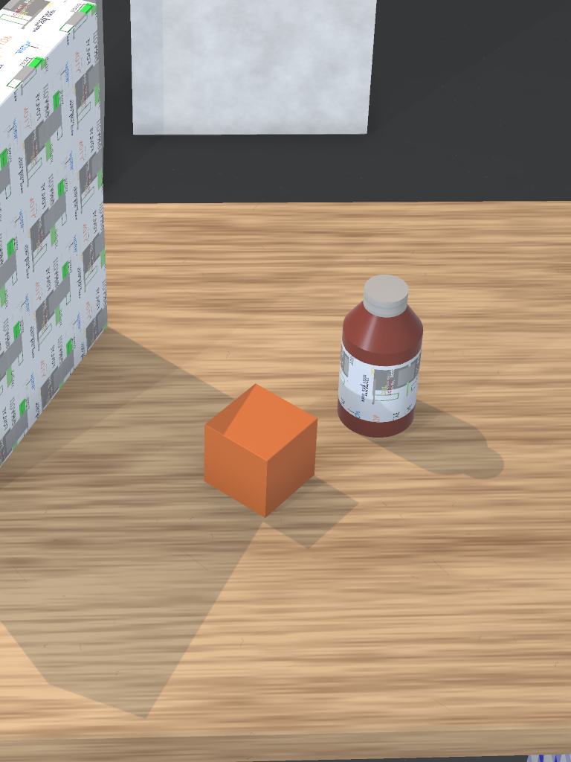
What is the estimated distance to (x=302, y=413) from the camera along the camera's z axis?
135.0cm

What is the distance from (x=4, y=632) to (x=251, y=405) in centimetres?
22.7

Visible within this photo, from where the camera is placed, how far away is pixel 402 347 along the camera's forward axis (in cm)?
136.3

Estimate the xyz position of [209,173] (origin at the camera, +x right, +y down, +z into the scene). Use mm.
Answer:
(-116, -314, 3039)

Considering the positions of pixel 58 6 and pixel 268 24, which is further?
pixel 268 24

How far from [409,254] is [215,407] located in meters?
0.233

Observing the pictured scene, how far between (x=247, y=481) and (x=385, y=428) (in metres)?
0.121

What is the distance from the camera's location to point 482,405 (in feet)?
4.732

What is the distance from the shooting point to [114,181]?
3.016m

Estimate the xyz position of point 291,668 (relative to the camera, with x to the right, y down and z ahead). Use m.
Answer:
(0.004, 0.180, 1.256)

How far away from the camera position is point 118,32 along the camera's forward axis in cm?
332.3

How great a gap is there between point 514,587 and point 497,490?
90mm

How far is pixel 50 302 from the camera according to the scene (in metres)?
1.378

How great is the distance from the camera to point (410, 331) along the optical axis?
136.6 cm

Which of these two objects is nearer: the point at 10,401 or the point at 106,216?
the point at 10,401

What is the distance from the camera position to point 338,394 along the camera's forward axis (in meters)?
1.419

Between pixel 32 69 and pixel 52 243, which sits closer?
pixel 32 69
